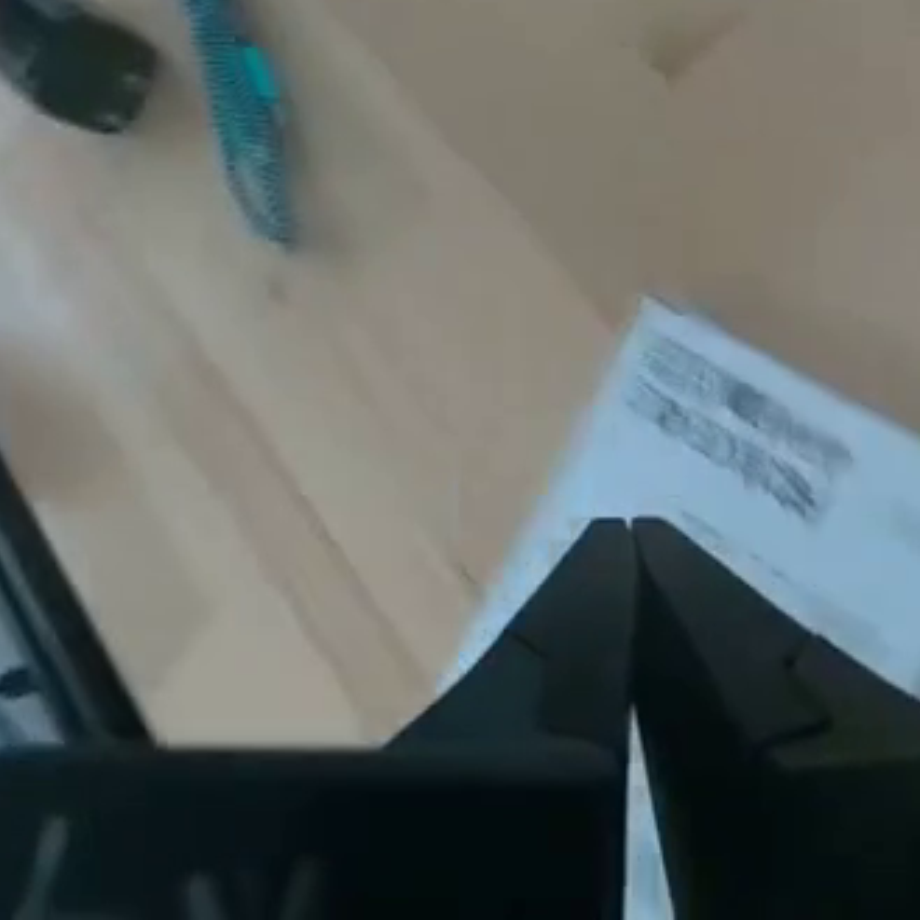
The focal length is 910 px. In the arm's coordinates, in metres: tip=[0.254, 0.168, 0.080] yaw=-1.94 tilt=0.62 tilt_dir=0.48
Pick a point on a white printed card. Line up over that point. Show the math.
White printed card: at (829, 499)
Spot straight below the gripper: (797, 518)
Offset right in the image ≈ 0.006 m
Offset up in the image ≈ 0.004 m
Image right, in the arm's axes = (cos(yaw), sin(yaw)) = (cos(-1.94), sin(-1.94)) = (-0.361, -0.933)
Image up, in the arm's axes = (-sin(yaw), cos(yaw)) = (0.933, -0.361)
Move = offset right × image right + offset up × image up = 0.006 × (-0.361, -0.933) + 0.004 × (0.933, -0.361) = (0.002, -0.007) m
New position = tip + move = (0.254, 0.168) + (0.002, -0.007) = (0.256, 0.161) m
Length of the move = √(0.002² + (-0.007)²) = 0.007 m
Lined up to begin with (within 0.02 m)? 0.007 < 0.02, so yes
